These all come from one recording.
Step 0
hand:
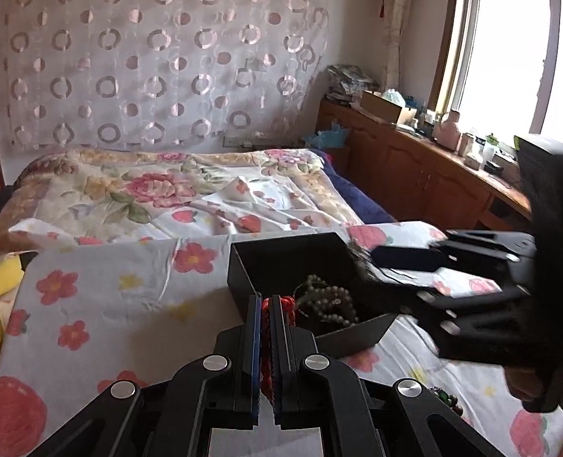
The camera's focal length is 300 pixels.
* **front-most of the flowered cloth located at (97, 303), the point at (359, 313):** flowered cloth located at (97, 303)
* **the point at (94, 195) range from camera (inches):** 34.1
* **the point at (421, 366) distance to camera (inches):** 10.4
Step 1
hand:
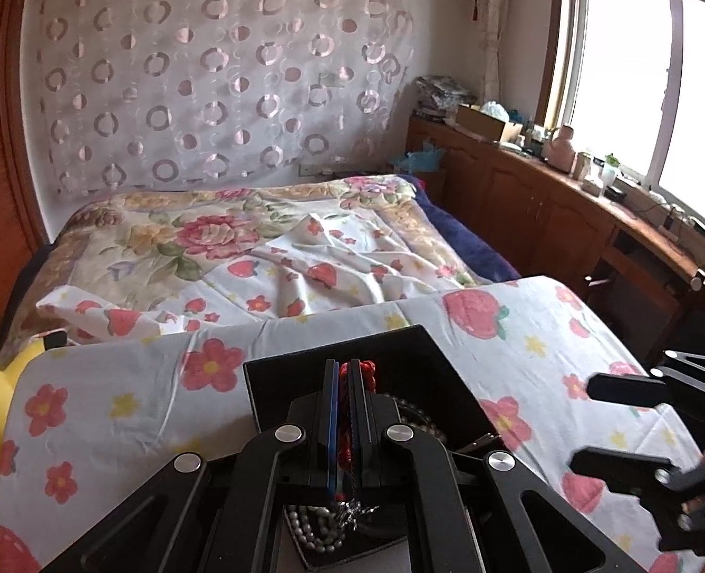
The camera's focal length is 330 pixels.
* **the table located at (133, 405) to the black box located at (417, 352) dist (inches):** 8.8
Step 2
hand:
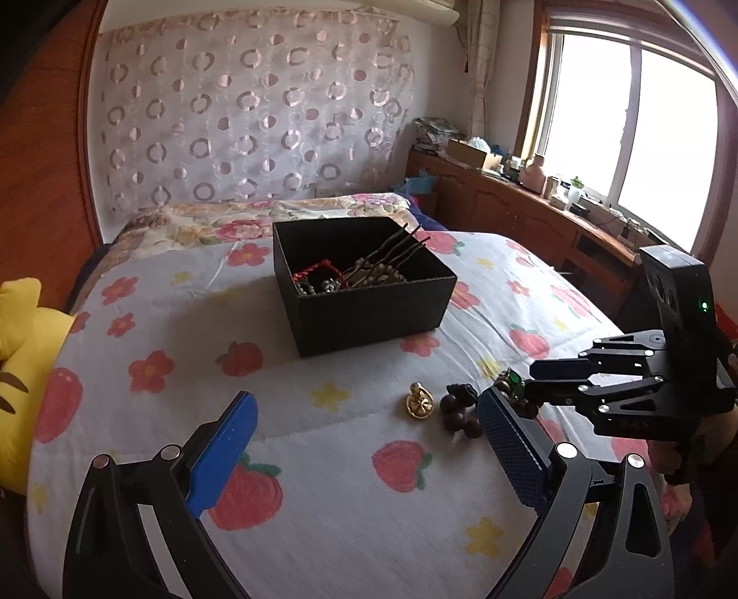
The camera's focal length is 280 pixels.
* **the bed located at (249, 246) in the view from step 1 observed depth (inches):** 34.4
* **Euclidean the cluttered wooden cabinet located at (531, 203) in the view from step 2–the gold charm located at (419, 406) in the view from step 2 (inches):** 58.1
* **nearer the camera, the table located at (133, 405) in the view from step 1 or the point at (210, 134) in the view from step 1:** table located at (133, 405) in the view from step 1
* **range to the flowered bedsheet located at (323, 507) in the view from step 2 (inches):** 4.9
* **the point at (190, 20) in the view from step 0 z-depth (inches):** 58.2
